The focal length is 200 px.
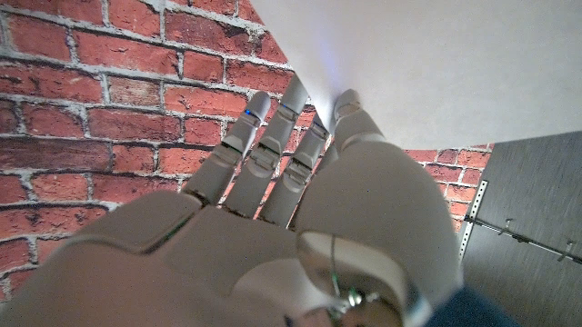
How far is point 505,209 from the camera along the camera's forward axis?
1.53 m

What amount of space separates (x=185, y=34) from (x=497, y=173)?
2186mm

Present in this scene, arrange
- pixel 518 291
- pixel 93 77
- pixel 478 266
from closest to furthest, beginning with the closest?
1. pixel 93 77
2. pixel 518 291
3. pixel 478 266

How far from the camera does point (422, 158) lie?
76.5 centimetres

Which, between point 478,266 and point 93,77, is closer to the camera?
point 93,77

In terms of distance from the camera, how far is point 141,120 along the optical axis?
1.527 feet

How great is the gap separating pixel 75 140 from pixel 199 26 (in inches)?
13.80

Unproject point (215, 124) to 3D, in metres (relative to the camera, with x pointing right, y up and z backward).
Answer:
(-0.195, 0.105, -0.506)

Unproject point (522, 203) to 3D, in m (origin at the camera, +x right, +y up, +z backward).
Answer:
(1.642, -0.216, -1.467)

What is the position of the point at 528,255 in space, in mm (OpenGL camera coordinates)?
(1625, -546, -1413)

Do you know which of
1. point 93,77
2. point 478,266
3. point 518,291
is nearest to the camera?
point 93,77

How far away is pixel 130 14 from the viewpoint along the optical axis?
0.42 m

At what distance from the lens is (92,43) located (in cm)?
40.8

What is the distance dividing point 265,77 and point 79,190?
487mm

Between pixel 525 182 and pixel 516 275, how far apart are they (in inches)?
24.47

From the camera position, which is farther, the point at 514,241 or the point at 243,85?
the point at 514,241

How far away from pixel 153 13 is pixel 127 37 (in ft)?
0.23

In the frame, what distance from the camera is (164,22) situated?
43.9 centimetres

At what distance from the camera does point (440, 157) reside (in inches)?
30.97

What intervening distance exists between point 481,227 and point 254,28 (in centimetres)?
211.1

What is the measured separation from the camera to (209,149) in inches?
20.18

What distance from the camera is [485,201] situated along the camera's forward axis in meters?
1.64
